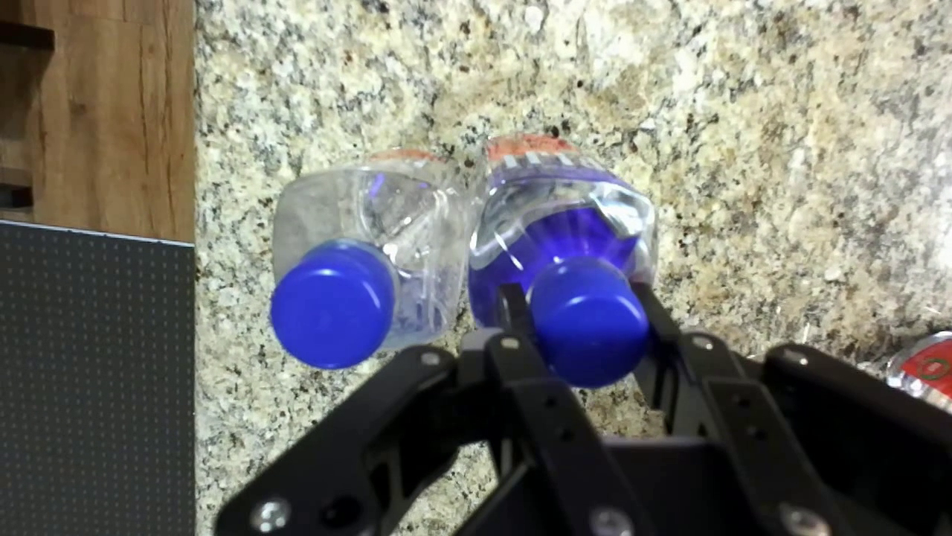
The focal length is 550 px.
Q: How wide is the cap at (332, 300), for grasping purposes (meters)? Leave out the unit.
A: 0.029
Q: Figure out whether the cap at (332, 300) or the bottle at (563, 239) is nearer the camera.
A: cap
